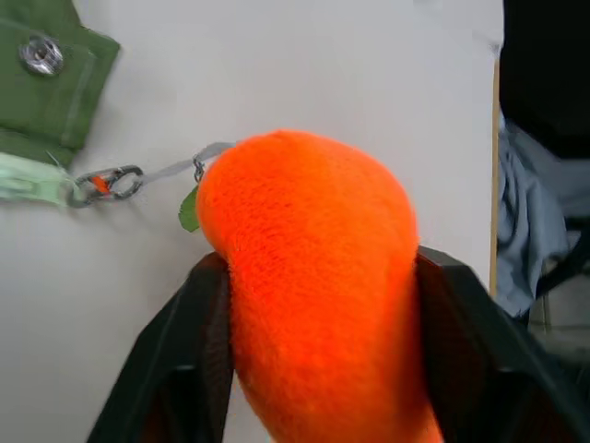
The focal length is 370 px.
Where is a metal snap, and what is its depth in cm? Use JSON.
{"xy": [41, 57], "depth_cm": 14.5}
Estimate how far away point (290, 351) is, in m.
0.07
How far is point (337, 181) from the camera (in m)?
0.08
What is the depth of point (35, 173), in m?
0.13
